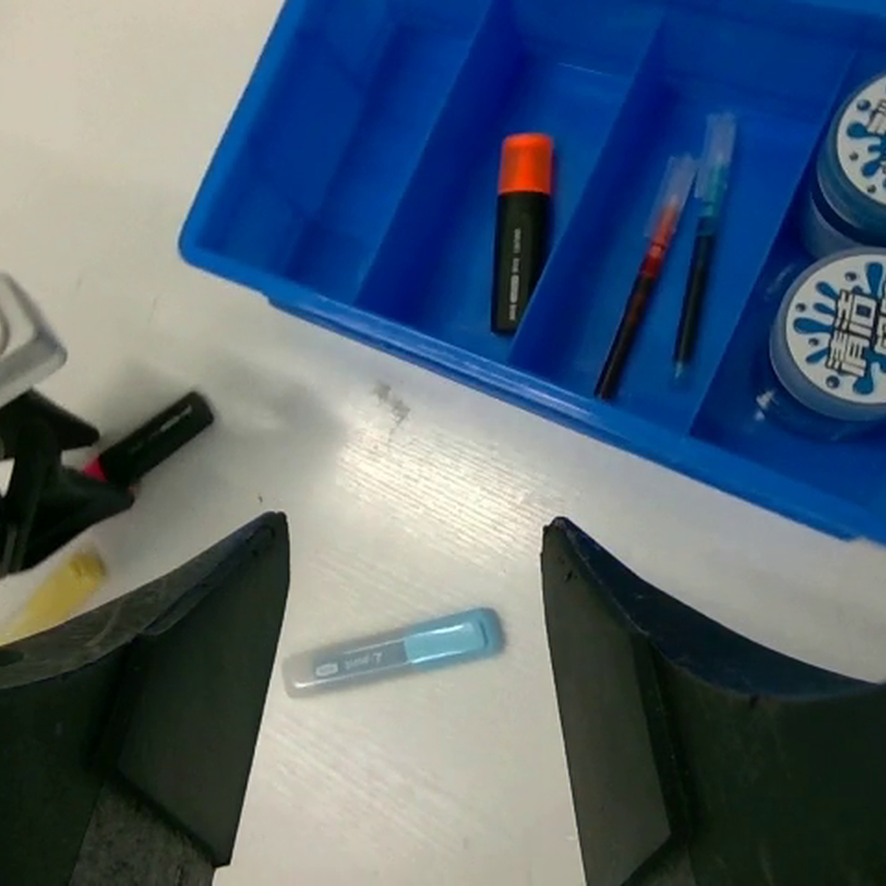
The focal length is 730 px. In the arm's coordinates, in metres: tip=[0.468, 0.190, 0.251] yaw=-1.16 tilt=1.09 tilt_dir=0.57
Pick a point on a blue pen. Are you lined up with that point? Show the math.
Blue pen: at (458, 637)
Where the gripper would land if lowered vertically: (566, 559)
Gap right in the picture ≈ -0.053 m
Gap up in the picture ≈ -0.038 m
Picture right, in the arm's axes = (cos(yaw), sin(yaw)) = (cos(-1.16), sin(-1.16)) = (0.399, -0.917)
Picture up, in the arm's axes = (-sin(yaw), cos(yaw)) = (0.917, 0.399)
Move = gap right · picture right + gap up · picture up = -0.053 · (0.399, -0.917) + (-0.038) · (0.917, 0.399) = (-0.056, 0.033) m
New position = tip + move = (0.468, 0.190) + (-0.056, 0.033) = (0.412, 0.223) m
Distance to move = √((-0.056)² + 0.033²) = 0.065 m
Lined up (within 0.02 m)? 0.065 ≥ 0.02, so no
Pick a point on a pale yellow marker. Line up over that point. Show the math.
Pale yellow marker: at (82, 573)
Where the gripper would land if lowered vertically: (566, 559)
Gap right in the picture ≈ -0.287 m
Gap up in the picture ≈ -0.008 m
Picture right, in the arm's axes = (cos(yaw), sin(yaw)) = (cos(-1.16), sin(-1.16)) = (0.399, -0.917)
Picture up, in the arm's axes = (-sin(yaw), cos(yaw)) = (0.917, 0.399)
Move = gap right · picture right + gap up · picture up = -0.287 · (0.399, -0.917) + (-0.008) · (0.917, 0.399) = (-0.122, 0.260) m
New position = tip + move = (0.468, 0.190) + (-0.122, 0.260) = (0.346, 0.450) m
Distance to move = √((-0.122)² + 0.260²) = 0.287 m
Lined up before moving (within 0.02 m)? 0.287 ≥ 0.02, so no
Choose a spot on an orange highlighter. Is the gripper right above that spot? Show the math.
Orange highlighter: at (525, 176)
Where the gripper would land if lowered vertically: (566, 559)
Gap right in the picture ≈ -0.011 m
Gap up in the picture ≈ 0.192 m
Picture right, in the arm's axes = (cos(yaw), sin(yaw)) = (cos(-1.16), sin(-1.16)) = (0.399, -0.917)
Picture up, in the arm's axes = (-sin(yaw), cos(yaw)) = (0.917, 0.399)
Move = gap right · picture right + gap up · picture up = -0.011 · (0.399, -0.917) + 0.192 · (0.917, 0.399) = (0.172, 0.087) m
New position = tip + move = (0.468, 0.190) + (0.172, 0.087) = (0.640, 0.277) m
Distance to move = √(0.172² + 0.087²) = 0.193 m
Lined up (within 0.02 m)? 0.193 ≥ 0.02, so no
